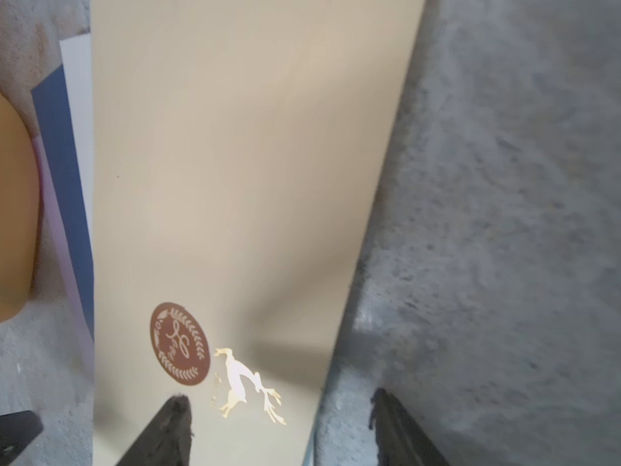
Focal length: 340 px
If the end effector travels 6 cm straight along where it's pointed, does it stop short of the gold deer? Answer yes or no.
No.
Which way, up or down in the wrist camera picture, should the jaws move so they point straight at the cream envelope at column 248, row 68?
Up.
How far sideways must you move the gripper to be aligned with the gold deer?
1.5 cm left.
